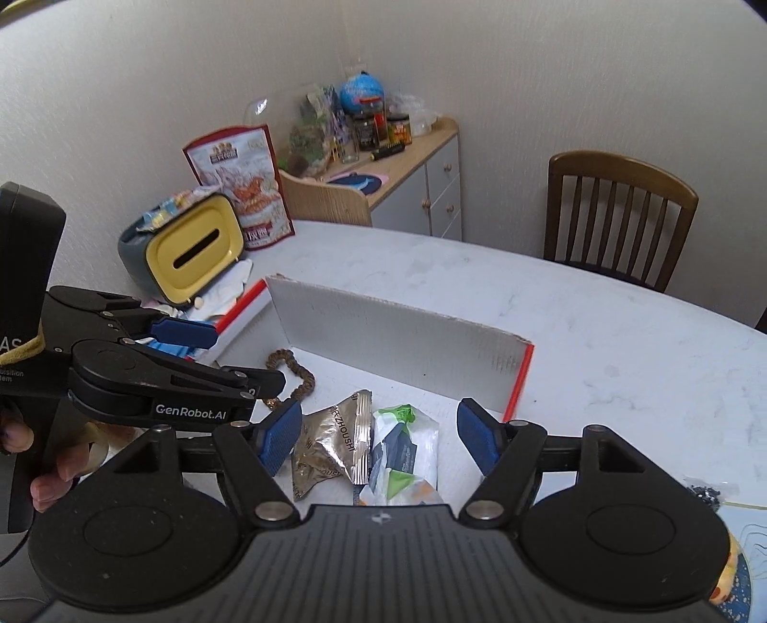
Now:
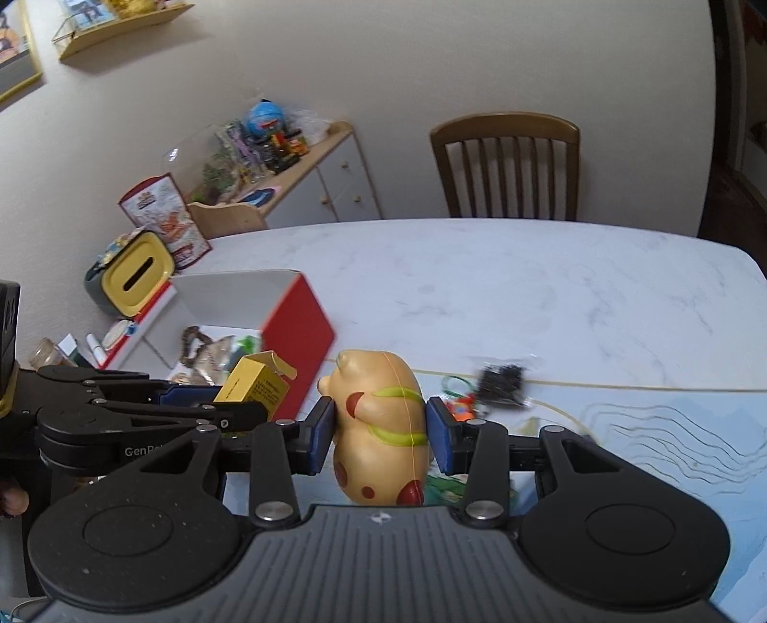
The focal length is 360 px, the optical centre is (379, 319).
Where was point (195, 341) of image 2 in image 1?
[284, 370]
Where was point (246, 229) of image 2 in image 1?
[343, 220]
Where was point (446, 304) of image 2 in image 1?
[634, 396]
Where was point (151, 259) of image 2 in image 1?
[217, 232]
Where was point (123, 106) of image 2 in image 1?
[209, 34]
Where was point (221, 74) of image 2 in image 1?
[323, 31]
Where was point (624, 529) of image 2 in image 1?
on the gripper
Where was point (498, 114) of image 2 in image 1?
[625, 159]
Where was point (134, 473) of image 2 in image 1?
on the gripper
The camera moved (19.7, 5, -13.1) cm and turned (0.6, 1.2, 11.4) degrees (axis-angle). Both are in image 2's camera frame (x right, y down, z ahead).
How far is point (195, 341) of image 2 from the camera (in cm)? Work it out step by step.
Same point in image 1: (284, 370)
Lens distortion: too large to triangulate
Depth ≈ 53.7 cm
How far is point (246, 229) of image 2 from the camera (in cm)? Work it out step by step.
Same point in image 1: (343, 220)
Lens distortion: too large to triangulate
Depth ≈ 79.2 cm
